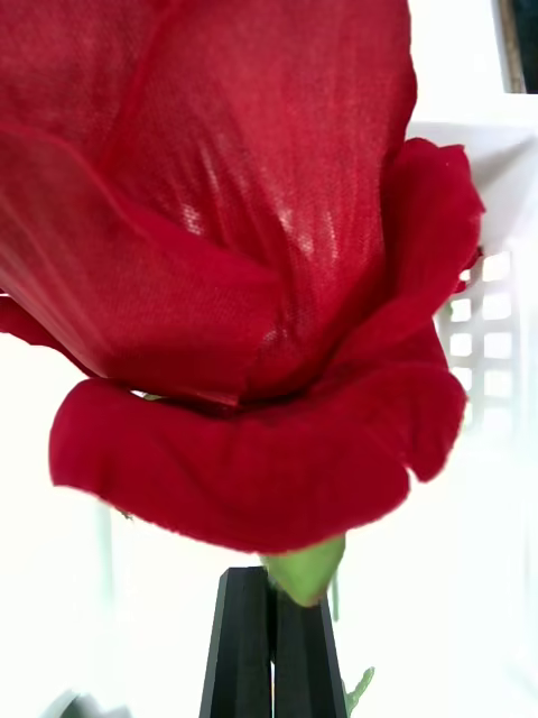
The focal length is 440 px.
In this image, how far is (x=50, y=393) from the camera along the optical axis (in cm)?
32.5

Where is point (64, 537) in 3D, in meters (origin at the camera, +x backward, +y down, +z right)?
(-0.332, 0.135, -0.151)

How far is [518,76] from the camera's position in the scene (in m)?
0.354

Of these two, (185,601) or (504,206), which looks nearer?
(504,206)

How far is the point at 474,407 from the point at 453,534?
107 mm

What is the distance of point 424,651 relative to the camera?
364 millimetres

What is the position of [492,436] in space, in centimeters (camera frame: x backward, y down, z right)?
(-30.9, 5.4, 16.2)

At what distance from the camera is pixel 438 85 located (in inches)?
13.80

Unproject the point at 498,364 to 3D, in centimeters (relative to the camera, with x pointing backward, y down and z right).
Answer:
(-29.8, 0.2, 16.0)

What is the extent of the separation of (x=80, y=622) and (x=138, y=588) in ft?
0.167

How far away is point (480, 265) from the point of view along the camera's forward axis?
30.8 centimetres

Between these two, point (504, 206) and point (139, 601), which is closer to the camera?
point (504, 206)

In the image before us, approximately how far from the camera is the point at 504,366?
293mm

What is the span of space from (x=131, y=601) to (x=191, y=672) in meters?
0.076

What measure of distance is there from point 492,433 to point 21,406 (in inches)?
13.41

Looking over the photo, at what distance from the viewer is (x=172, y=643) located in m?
0.344

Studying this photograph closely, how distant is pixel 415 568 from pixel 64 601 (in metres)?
0.276

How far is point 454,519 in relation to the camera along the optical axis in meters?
0.345

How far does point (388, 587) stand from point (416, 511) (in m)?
0.066

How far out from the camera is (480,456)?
323 mm

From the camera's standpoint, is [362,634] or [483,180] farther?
[362,634]
